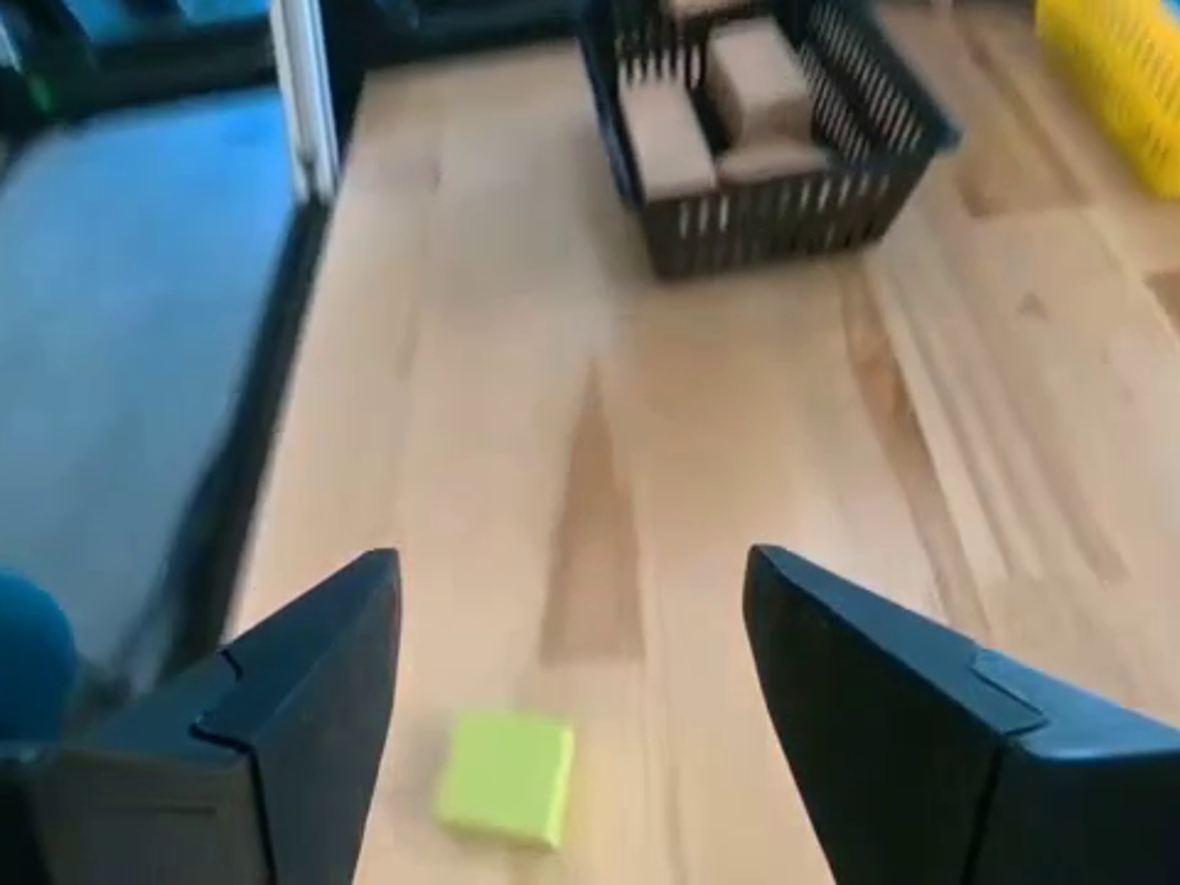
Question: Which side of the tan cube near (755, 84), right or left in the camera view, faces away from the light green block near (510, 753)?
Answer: right

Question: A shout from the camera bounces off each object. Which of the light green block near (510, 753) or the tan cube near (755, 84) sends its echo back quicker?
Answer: the light green block

